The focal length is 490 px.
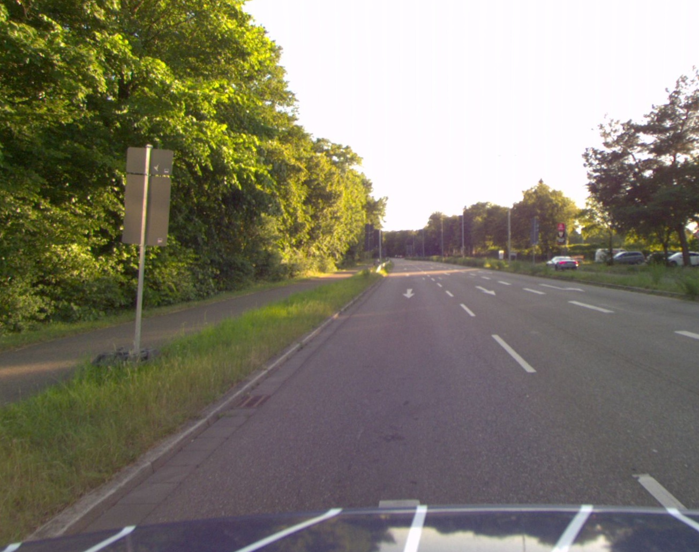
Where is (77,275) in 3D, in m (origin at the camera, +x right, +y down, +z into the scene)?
(-5.93, -0.03, 12.04)

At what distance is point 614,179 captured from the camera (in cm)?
3443

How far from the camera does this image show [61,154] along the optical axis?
11292mm

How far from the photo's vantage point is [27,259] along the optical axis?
1130 cm

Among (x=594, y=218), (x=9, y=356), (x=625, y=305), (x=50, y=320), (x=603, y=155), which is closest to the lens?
(x=9, y=356)

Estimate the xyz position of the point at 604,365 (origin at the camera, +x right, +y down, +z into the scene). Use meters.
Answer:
(3.74, 1.31, 6.63)

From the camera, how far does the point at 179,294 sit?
643 inches

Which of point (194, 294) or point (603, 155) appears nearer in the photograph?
point (194, 294)

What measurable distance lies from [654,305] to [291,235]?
2082 cm

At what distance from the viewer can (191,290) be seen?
54.2ft

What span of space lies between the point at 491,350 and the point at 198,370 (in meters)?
4.62

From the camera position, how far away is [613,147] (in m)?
37.2

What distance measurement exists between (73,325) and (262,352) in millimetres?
5943

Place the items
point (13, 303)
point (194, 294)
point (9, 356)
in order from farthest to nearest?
point (194, 294)
point (13, 303)
point (9, 356)

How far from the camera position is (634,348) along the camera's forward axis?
759cm

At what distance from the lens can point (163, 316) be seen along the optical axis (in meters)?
13.5

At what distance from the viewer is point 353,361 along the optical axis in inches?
319

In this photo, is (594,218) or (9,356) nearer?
(9,356)

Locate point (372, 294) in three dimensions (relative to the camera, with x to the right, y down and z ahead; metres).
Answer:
(1.22, 0.83, 21.89)

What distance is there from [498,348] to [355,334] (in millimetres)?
3486

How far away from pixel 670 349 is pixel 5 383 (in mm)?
9671

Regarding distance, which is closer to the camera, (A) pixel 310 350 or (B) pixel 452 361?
(B) pixel 452 361

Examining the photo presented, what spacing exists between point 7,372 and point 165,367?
2552 millimetres
